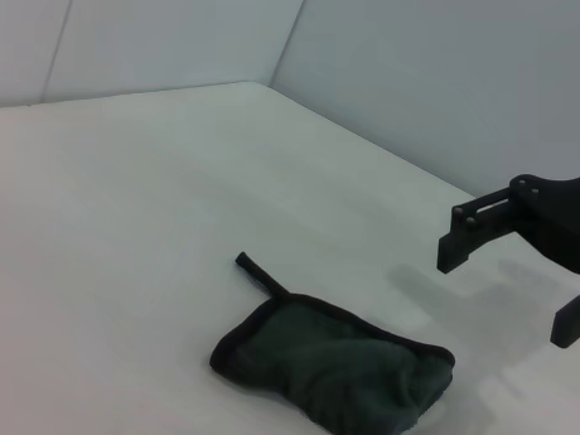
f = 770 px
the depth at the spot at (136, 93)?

Roughly 69.4 centimetres.

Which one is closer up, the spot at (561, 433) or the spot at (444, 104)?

The spot at (561, 433), it seems.

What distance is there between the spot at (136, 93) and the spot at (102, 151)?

roughly 15.5 centimetres

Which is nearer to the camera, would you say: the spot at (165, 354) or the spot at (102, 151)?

The closer one is the spot at (165, 354).

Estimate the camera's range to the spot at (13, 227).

The depth is 42.0 centimetres.

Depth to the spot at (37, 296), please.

It's roughly 37.5 centimetres from the lens.

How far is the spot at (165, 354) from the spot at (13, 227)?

Looks like 11.8 centimetres.

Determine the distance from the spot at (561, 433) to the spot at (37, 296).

Just about 31.2 centimetres.

